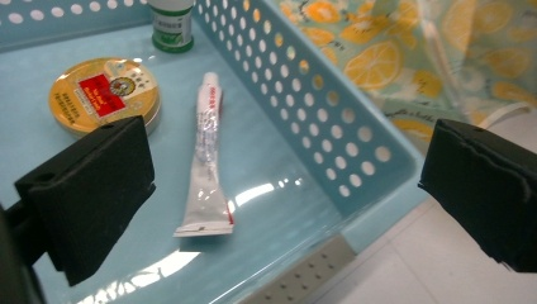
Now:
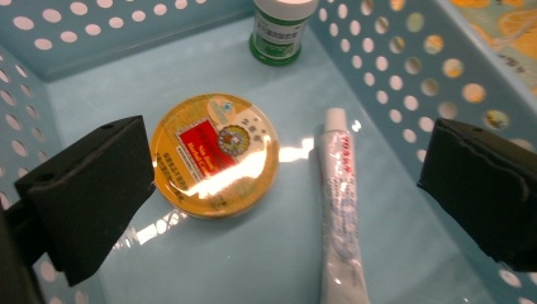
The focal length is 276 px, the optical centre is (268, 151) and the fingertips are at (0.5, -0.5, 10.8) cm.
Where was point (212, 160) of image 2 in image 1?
[102, 98]
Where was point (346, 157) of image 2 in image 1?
[212, 99]
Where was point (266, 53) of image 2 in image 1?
[163, 42]
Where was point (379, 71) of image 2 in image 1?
[240, 47]
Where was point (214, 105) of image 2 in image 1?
[110, 65]
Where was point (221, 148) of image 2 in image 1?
[111, 91]
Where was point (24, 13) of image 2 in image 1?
out of view
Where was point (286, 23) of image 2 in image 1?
[172, 14]
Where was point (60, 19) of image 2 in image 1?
out of view
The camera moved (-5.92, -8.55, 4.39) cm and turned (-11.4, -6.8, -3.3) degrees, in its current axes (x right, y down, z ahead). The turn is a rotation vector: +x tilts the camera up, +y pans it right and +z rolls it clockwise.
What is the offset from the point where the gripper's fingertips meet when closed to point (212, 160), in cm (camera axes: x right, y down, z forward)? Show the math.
Match in image 1: (102, 98)
Lens distortion: small
Without the rotation = (102, 98) rotated by (11.4, 6.8, 3.3) degrees = (140, 34)
Shift in y = 34 - 160 = -126 px
Pixels from centre = 34 - 151 = -117 px
Depth = (focal length * move down - pixels from centre * move ahead) / shift = (276 * (-8.55) - (-117) * 4.39) / (-126) = (-2359.8 - (-513.63)) / (-126) = -1846.17 / (-126) = 14.7 cm
Right of the camera = (x - centre x) * depth / focal length = (212 - 268) * 14.7 / 276 = -3.0 cm
Down from the camera = (y - centre y) * depth / focal length = (160 - 151) * 14.7 / 276 = 0.5 cm
Offset = (right, down, depth) - fingertips = (-3.0, 0.5, 14.7) - (0.5, -0.5, 10.8) = (-3.5, 1.0, 3.9) cm
Would the fingertips close on that exact spot? no
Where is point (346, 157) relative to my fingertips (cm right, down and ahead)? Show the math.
Match in image 1: (212, 99)
Lens distortion: small
Without the rotation = (212, 99) rotated by (11.4, 6.8, 3.3) degrees = (248, 38)
Shift in y = 38 - 157 = -119 px
Pixels from centre = 38 - 151 = -113 px
Depth = (focal length * move down - pixels from centre * move ahead) / shift = (276 * (-8.55) - (-113) * 4.39) / (-119) = (-2359.8 - (-496.07)) / (-119) = -1863.73 / (-119) = 15.7 cm
Right of the camera = (x - centre x) * depth / focal length = (346 - 268) * 15.7 / 276 = 4.4 cm
Down from the camera = (y - centre y) * depth / focal length = (157 - 151) * 15.7 / 276 = 0.3 cm
Offset = (right, down, depth) - fingertips = (4.4, 0.3, 15.7) - (0.5, -0.5, 10.8) = (3.9, 0.8, 4.9) cm
Would the fingertips close on that exact spot? no
